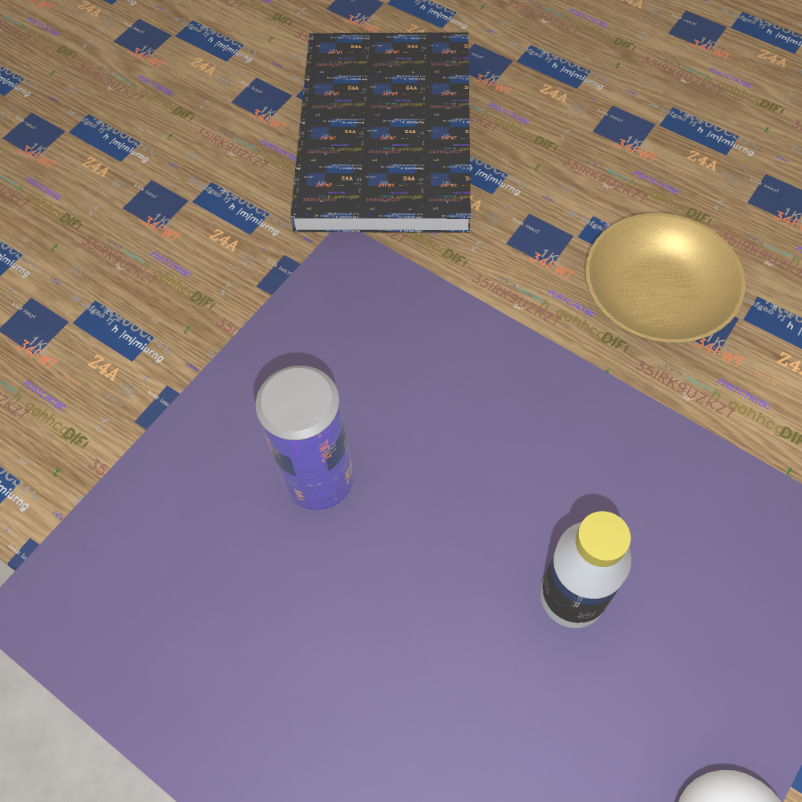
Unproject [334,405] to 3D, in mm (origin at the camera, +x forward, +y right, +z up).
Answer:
(566, -42, -3)

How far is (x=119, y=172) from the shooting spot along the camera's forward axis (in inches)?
32.83

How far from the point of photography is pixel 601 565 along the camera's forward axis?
52.6 centimetres

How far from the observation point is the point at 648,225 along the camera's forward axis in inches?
30.00

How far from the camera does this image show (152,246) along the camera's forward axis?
2.604 feet

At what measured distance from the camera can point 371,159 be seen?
2.646 feet

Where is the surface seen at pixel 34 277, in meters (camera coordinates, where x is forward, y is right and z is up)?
(0.782, -0.318, 0.108)

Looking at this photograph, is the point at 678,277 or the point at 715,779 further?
the point at 678,277

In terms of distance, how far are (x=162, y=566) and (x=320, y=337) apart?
0.222m

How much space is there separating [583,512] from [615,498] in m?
0.027

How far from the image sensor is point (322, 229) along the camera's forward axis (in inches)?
31.32

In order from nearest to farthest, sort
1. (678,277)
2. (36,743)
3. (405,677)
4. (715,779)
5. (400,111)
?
1. (715,779)
2. (405,677)
3. (678,277)
4. (400,111)
5. (36,743)

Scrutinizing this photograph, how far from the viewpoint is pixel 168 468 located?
694 mm

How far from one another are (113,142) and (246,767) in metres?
0.577

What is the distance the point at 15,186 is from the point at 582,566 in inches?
24.54

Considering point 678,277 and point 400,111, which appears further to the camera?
point 400,111

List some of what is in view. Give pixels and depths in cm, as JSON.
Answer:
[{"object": "bottle", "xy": [586, 569], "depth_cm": 53.8}, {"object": "can", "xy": [306, 436], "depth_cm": 55.9}]

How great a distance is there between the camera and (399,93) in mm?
843
